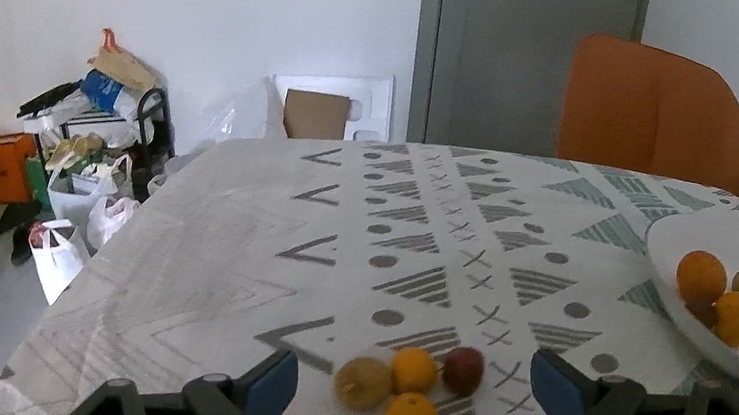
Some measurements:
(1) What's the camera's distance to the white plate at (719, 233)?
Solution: 33.4 cm.
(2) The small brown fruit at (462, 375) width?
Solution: 2.0 cm.
